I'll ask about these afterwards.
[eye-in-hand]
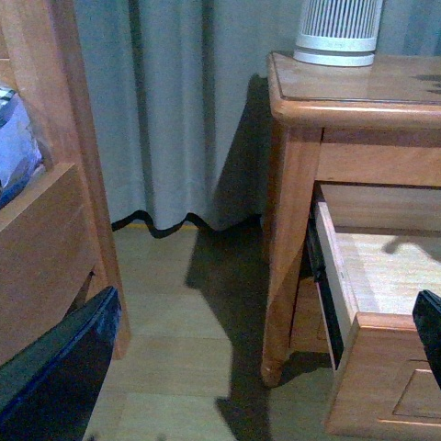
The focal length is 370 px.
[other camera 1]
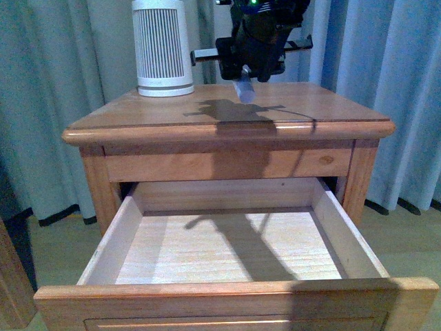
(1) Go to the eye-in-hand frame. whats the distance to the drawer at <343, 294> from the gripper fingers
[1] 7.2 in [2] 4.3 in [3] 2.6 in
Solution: 1
